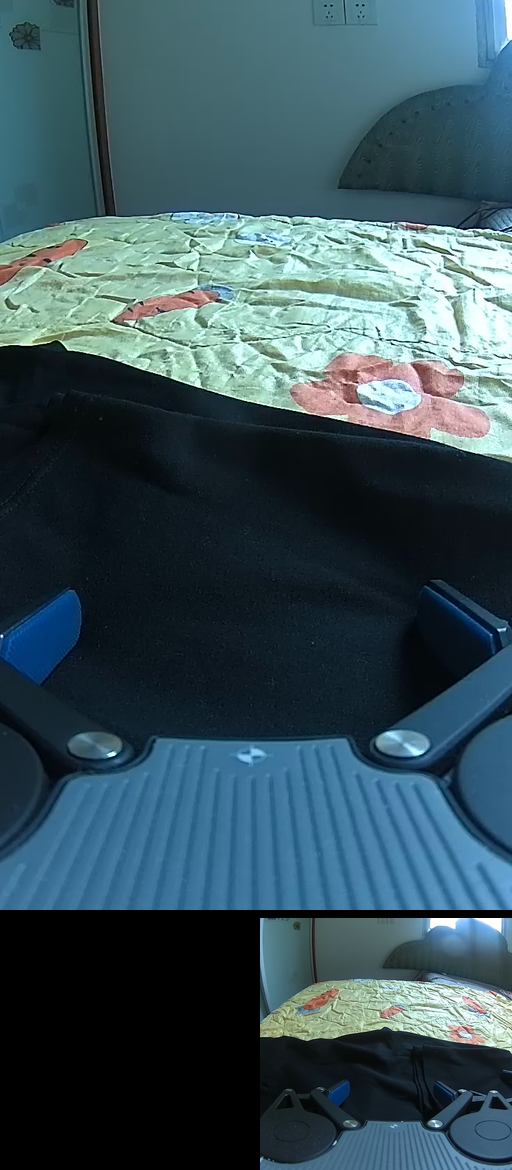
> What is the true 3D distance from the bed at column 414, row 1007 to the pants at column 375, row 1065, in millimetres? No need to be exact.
279 millimetres
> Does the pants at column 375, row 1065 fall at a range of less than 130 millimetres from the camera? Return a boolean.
False
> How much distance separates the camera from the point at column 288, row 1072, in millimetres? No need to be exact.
182 millimetres
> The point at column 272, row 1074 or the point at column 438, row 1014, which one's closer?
The point at column 272, row 1074
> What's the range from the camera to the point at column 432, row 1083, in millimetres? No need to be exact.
198 millimetres
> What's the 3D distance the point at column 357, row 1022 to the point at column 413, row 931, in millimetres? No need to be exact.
1398 millimetres
